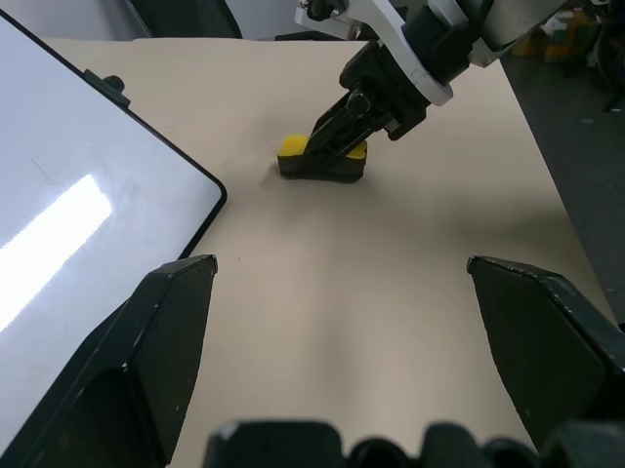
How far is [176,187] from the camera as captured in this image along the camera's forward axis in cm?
29.0

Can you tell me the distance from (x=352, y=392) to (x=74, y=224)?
0.187 meters

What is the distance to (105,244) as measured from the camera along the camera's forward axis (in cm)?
23.5

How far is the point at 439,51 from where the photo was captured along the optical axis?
22.8cm

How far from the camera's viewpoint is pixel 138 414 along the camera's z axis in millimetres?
61

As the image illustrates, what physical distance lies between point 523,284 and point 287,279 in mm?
182

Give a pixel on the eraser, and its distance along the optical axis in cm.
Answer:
(293, 148), 31.9 cm

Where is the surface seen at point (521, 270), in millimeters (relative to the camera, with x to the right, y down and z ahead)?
(44, 7, 80)

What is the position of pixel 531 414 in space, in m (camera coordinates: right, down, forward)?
(0.043, 0.035, 0.074)

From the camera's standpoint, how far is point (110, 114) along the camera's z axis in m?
0.277

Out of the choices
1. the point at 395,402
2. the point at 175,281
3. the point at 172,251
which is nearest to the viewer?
the point at 175,281

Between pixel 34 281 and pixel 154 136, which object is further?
pixel 154 136

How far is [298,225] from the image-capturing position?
288mm

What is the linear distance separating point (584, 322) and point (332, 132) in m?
0.239

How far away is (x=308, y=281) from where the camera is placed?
24.8 cm

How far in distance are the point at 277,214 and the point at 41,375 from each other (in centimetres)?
17.7

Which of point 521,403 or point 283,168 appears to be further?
point 283,168

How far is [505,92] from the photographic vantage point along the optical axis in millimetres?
426
